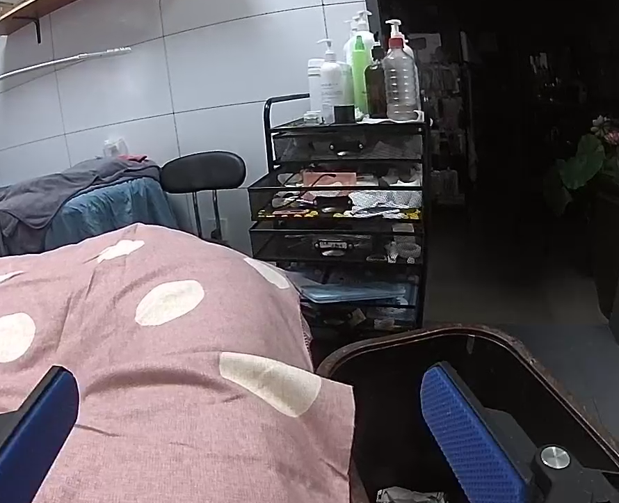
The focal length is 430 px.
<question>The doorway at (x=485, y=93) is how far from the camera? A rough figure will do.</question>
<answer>It's roughly 114 in from the lens.</answer>
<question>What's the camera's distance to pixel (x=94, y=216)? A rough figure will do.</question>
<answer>42 in or so.</answer>
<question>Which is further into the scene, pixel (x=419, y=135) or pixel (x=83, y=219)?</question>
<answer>The farther one is pixel (x=83, y=219).</answer>
